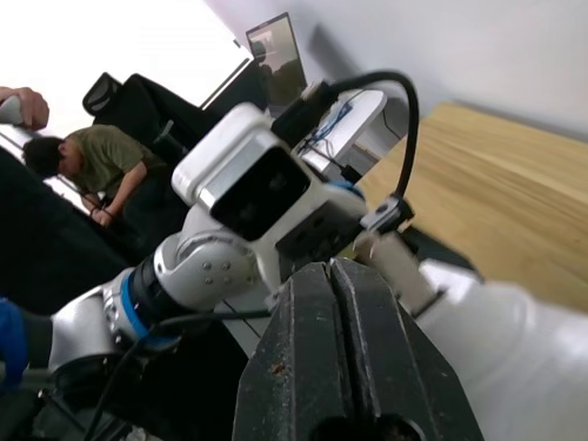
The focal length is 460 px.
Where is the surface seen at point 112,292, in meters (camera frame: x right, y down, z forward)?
(-0.132, 0.052, 0.330)

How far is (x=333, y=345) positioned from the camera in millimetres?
66

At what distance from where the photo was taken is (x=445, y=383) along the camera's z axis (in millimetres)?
63

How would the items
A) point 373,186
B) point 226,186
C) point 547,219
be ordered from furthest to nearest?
1. point 373,186
2. point 547,219
3. point 226,186

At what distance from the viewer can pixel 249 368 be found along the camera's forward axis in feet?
0.225

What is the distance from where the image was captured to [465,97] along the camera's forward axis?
623mm

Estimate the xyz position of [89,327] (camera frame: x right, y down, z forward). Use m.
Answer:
(-0.146, 0.076, 0.323)

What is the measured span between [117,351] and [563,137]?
18.90 inches

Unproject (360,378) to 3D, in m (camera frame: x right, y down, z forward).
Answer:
(0.009, 0.021, 0.062)

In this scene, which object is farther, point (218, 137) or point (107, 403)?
point (107, 403)

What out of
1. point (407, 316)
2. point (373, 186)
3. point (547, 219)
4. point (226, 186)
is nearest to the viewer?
point (407, 316)

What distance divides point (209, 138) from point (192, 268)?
0.412 feet

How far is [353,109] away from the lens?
2.954 feet

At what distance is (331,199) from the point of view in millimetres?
213

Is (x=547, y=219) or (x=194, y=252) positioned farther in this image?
(x=547, y=219)

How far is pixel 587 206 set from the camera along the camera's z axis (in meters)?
0.381

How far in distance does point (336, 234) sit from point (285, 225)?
0.078 feet

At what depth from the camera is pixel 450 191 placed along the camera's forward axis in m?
0.513

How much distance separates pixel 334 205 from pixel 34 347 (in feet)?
0.785

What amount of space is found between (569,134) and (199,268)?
0.411 metres

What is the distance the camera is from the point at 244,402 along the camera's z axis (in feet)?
0.207

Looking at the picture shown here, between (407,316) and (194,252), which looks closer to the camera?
(407,316)
